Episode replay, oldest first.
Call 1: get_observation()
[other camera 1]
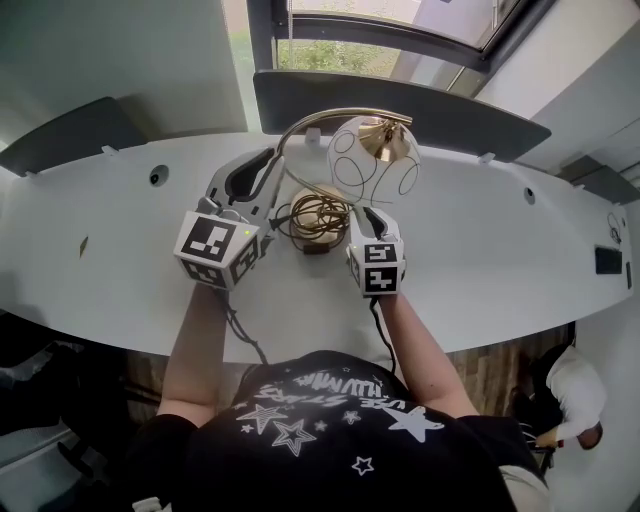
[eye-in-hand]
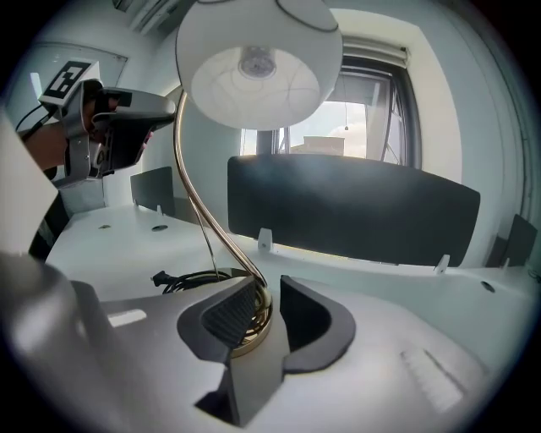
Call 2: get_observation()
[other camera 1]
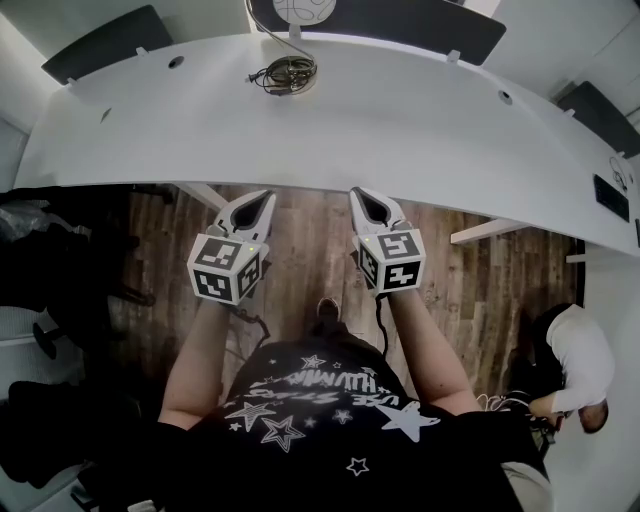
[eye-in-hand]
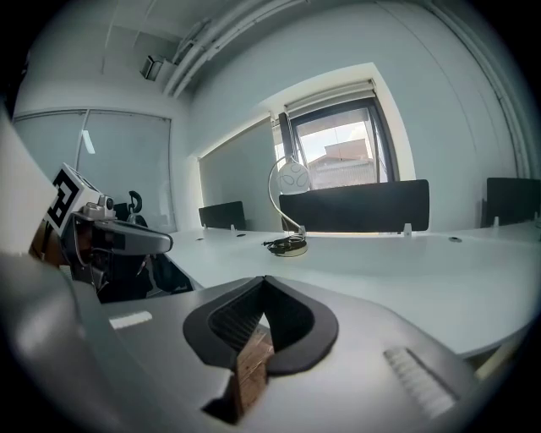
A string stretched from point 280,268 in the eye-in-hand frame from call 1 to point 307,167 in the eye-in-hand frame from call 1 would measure twenty-three centimetres.
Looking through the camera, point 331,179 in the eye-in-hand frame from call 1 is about twenty-six centimetres away.
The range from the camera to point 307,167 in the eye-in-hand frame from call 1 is twenty-seven centimetres.
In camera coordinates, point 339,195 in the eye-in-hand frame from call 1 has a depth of twenty-six centimetres.
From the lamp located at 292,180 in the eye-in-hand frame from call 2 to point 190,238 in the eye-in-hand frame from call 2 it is ninety-seven centimetres.
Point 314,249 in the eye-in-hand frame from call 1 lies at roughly thirty-one centimetres from the camera.
